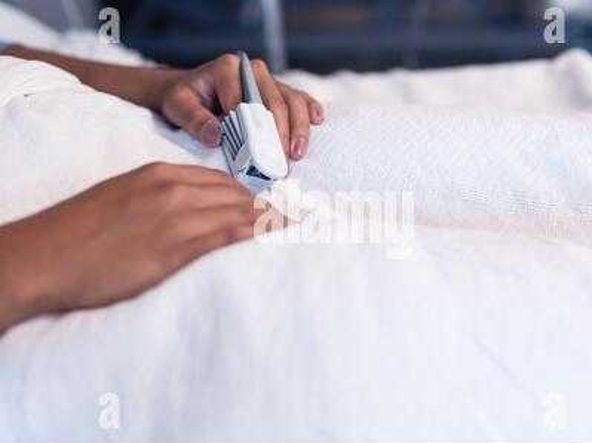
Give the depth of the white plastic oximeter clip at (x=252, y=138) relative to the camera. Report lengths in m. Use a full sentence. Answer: Along the camera's viewing axis, the white plastic oximeter clip at (x=252, y=138) is 0.663 meters out.
